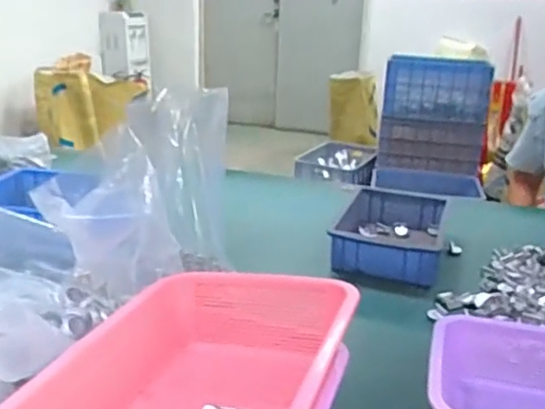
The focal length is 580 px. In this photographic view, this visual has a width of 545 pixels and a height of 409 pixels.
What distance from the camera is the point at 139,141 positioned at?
706mm

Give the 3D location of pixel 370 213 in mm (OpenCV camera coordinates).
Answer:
(179, 16, 1056)

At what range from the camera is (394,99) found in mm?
2617

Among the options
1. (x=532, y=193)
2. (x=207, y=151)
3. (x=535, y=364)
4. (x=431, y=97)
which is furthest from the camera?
(x=431, y=97)

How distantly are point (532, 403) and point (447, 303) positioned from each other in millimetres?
198

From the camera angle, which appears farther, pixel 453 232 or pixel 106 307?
pixel 453 232

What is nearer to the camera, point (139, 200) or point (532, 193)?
point (139, 200)

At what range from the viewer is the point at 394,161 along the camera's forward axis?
9.129 ft

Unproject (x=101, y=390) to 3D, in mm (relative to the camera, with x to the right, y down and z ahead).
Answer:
(-160, 174, 538)

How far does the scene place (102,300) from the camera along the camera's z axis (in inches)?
26.06

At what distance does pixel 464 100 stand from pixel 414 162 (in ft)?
1.370

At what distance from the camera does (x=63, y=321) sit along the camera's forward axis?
61.3 centimetres

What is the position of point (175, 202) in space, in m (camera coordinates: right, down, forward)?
(-0.123, -0.002, 0.730)

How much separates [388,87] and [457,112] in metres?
0.332

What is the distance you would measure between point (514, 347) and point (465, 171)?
1.841 metres

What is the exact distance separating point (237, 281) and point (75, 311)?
0.186 meters

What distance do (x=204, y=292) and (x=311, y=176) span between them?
2164 mm

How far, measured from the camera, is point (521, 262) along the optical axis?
0.901m

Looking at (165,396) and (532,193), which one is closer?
(165,396)

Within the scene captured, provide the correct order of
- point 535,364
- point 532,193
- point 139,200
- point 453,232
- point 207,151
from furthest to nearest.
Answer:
point 532,193 > point 453,232 > point 207,151 > point 535,364 > point 139,200

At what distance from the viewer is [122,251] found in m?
0.641

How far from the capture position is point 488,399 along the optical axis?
2.095 feet

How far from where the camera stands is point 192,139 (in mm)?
724
